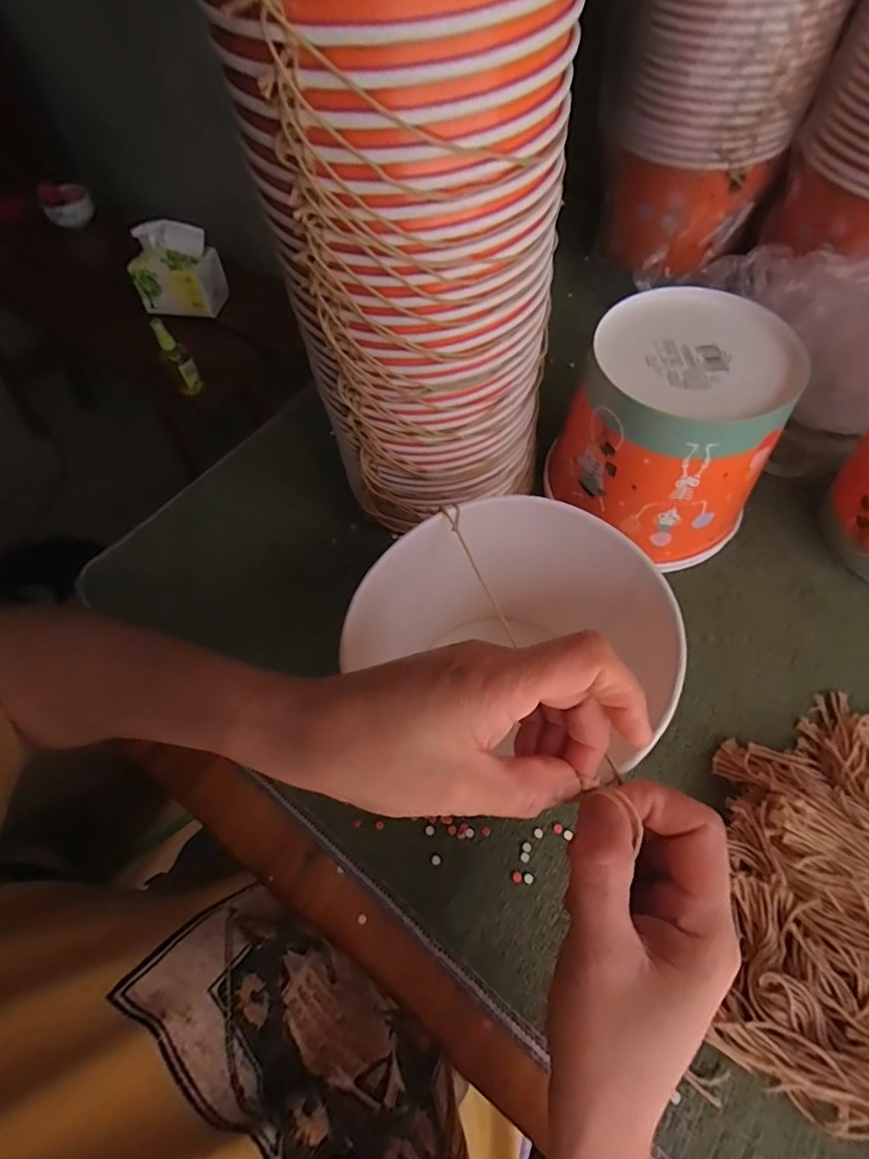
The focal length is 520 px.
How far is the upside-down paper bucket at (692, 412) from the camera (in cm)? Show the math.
Endpoints: (758, 304), (641, 550)
Real span: about 20.2 cm
Span in pixels = sqrt((758 - 641)^2 + (550 - 304)^2) = 272 px
Distance from the camera = focal length * real span / span in pixels = 520 * 20.2 / 272 = 38.6 cm
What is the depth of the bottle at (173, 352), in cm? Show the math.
Endpoints: (152, 316), (198, 394)
Real span: about 14.9 cm
Span in pixels = sqrt((198 - 152)^2 + (394 - 316)^2) = 91 px
Distance from the camera = focal length * real span / span in pixels = 520 * 14.9 / 91 = 85.1 cm
